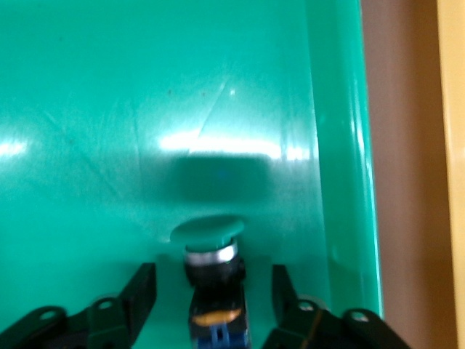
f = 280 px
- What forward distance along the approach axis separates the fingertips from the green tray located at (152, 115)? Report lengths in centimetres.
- 1.2 cm.
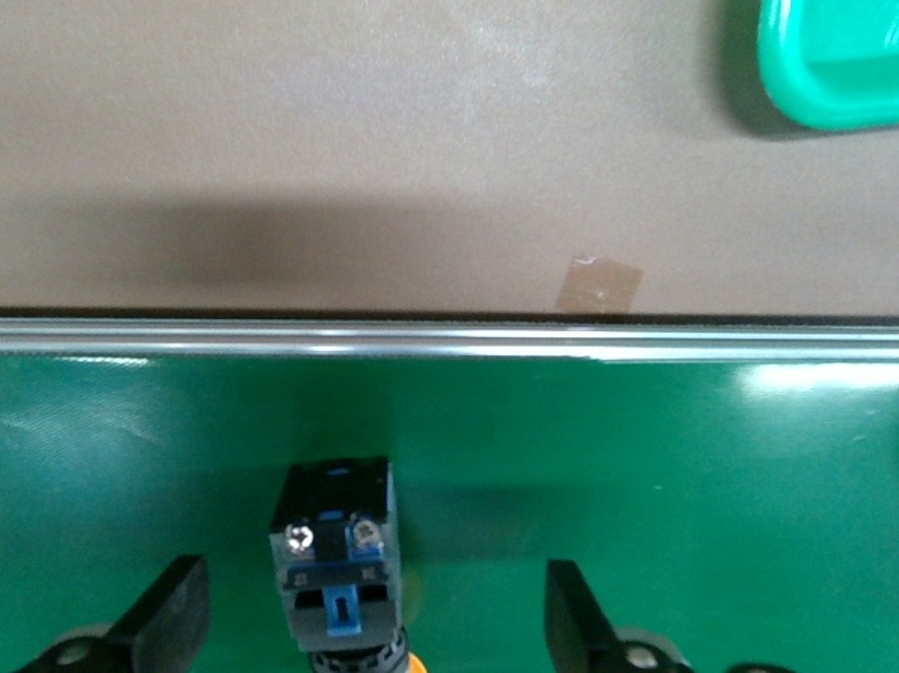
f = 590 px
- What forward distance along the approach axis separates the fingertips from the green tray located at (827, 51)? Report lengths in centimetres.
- 5.1 cm.
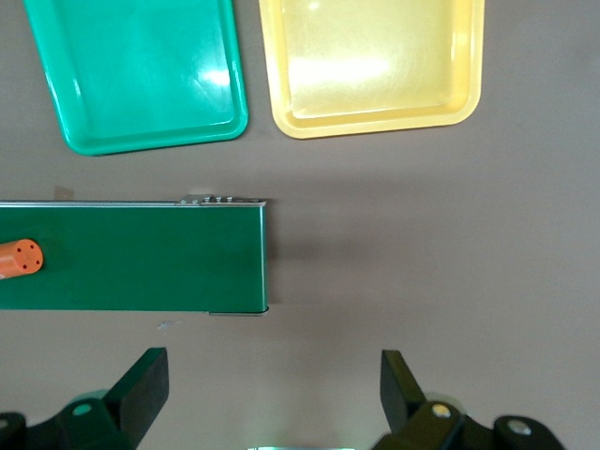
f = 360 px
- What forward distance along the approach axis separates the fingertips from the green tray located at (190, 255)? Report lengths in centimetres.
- 31.8 cm.
